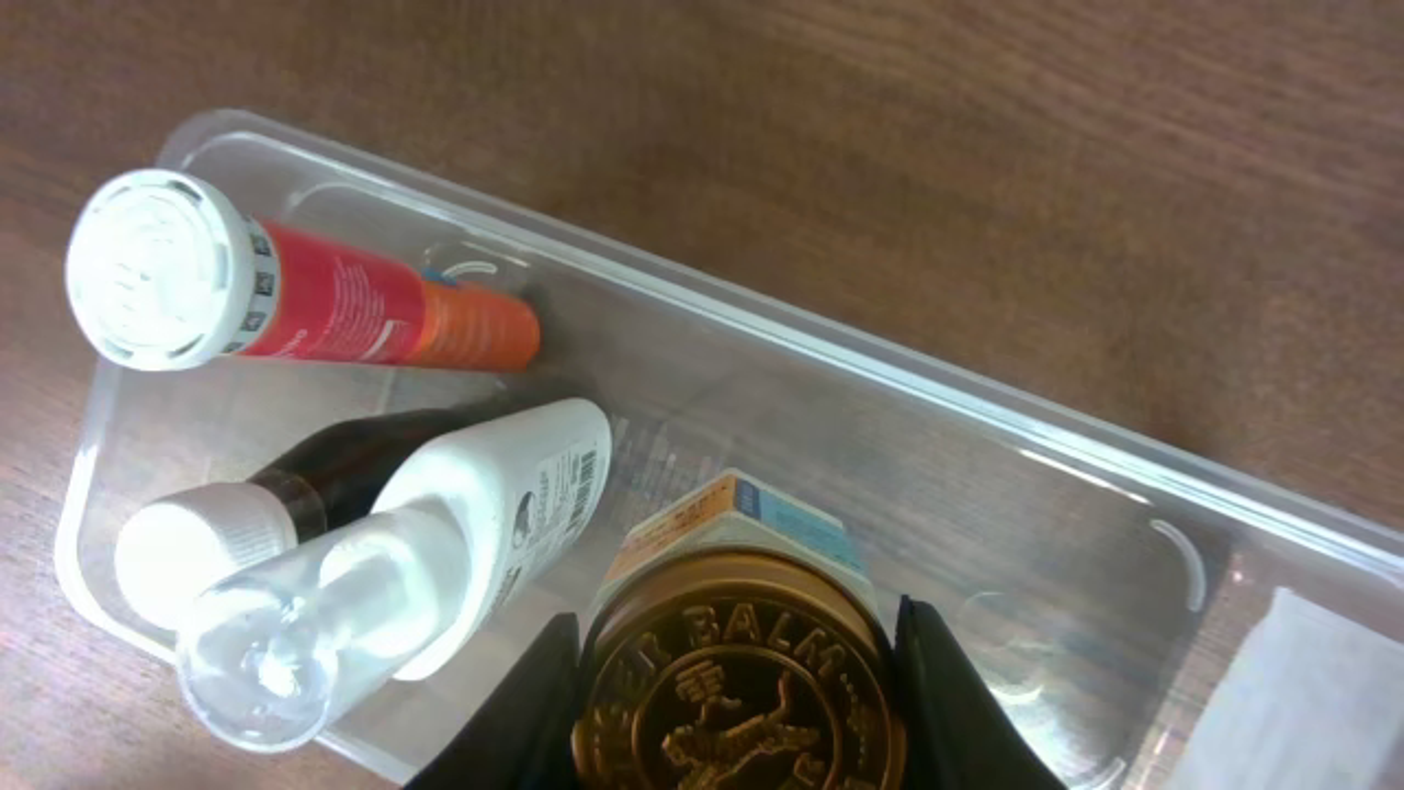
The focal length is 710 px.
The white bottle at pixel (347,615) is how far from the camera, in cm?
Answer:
Maybe 13.4 cm.
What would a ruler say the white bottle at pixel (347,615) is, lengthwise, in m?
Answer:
I make the white bottle at pixel (347,615) about 0.128 m.
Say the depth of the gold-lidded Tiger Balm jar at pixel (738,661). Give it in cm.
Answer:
The camera is 7.4 cm from the gold-lidded Tiger Balm jar at pixel (738,661).
